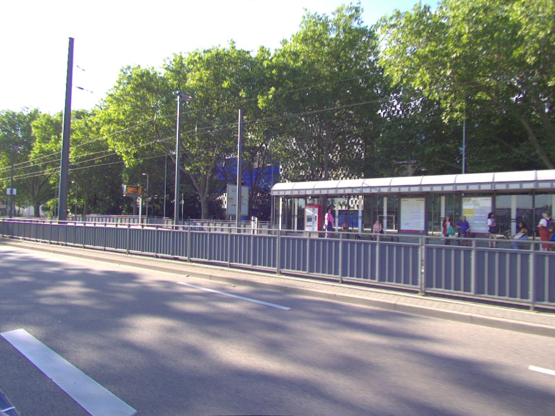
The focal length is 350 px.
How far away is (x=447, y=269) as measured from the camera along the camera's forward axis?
5659 mm

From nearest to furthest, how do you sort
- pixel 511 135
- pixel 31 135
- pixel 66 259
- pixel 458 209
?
pixel 66 259
pixel 458 209
pixel 511 135
pixel 31 135

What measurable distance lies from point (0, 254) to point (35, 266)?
3971mm

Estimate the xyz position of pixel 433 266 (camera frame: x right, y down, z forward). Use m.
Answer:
(2.49, 0.92, 5.75)

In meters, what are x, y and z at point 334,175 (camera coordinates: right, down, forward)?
(8.13, -4.60, 50.78)

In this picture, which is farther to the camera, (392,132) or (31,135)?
(31,135)

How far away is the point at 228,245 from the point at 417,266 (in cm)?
415

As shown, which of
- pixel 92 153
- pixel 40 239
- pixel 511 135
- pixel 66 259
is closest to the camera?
pixel 66 259

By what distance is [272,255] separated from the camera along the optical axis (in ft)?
24.5

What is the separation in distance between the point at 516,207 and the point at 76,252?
18.0 m

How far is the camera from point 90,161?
157ft

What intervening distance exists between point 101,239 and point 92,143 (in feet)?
126

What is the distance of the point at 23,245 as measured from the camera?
46.3 feet

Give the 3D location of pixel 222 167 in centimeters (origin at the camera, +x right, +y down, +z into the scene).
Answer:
(-914, -657, 5675)

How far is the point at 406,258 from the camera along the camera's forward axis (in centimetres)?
598

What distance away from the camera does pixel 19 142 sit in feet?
193

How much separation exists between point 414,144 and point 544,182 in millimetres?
14559

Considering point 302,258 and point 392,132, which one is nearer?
point 302,258

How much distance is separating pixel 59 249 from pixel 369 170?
29285 mm

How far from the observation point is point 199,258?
28.4 feet

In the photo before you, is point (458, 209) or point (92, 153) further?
point (92, 153)

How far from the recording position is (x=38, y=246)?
44.6ft

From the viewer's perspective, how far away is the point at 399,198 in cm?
1839
